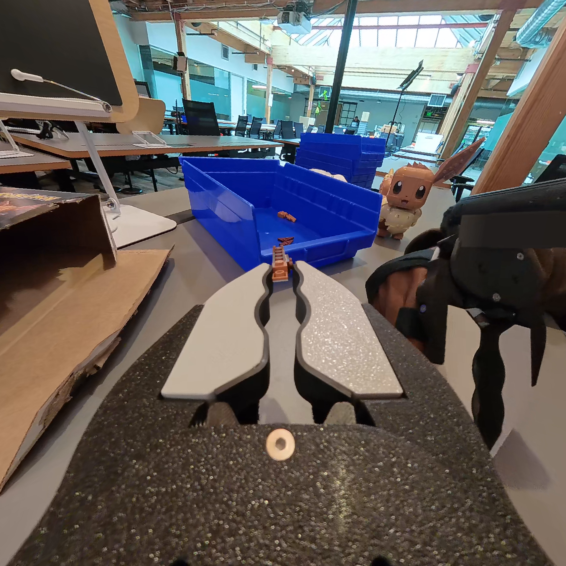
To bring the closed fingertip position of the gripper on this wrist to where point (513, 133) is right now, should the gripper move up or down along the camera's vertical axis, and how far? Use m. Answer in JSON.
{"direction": "up", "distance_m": 0.773}

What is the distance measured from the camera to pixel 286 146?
4297 millimetres

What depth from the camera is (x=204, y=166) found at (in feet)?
1.441

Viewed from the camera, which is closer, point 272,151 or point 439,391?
point 439,391

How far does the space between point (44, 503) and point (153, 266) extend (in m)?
0.225

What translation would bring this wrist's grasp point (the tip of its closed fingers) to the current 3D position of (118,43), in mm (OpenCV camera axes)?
(-257, -367, 230)

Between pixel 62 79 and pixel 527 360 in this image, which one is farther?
pixel 62 79

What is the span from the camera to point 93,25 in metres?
0.341

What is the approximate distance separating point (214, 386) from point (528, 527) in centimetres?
20.6

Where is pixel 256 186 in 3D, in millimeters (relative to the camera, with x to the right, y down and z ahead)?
(-57, -210, 516)

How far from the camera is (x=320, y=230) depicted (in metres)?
0.452

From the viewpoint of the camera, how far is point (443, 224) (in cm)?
20.5

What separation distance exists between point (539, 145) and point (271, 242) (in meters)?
1.696

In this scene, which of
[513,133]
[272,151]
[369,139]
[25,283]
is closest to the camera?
[25,283]

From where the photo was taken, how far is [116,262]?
0.299 metres

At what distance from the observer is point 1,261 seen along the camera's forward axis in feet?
0.902

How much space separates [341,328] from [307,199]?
0.424 meters

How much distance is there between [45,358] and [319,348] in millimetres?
225

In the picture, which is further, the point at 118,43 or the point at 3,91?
the point at 118,43

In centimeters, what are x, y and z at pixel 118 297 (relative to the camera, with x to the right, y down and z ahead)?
(-16.9, 1.5, 24.5)

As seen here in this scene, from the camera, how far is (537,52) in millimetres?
4258

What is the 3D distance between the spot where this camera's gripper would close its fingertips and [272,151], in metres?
3.419

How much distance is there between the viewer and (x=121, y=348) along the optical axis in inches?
8.03

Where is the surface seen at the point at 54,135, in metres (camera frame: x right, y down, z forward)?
(-1.443, -0.930, 1.499)

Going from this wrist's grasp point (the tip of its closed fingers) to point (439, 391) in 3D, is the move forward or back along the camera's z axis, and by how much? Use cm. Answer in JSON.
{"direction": "back", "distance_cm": 8.0}

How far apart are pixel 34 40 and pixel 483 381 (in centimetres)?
59.8

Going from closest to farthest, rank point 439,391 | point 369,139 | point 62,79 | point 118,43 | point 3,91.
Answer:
point 439,391, point 3,91, point 62,79, point 118,43, point 369,139
